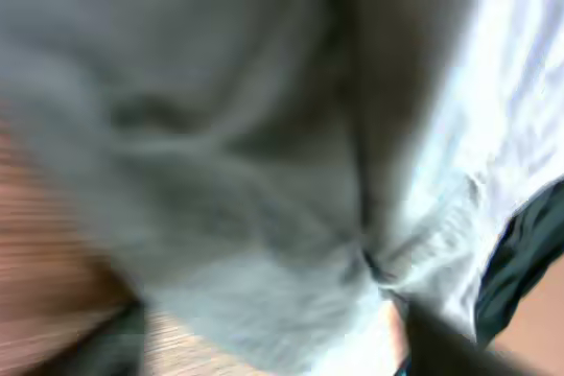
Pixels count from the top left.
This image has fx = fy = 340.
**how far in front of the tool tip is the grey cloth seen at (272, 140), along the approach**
2.1 cm.

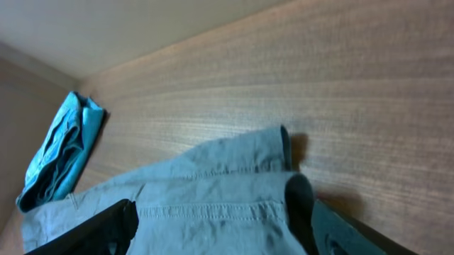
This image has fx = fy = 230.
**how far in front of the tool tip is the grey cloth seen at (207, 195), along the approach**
8.2 cm.

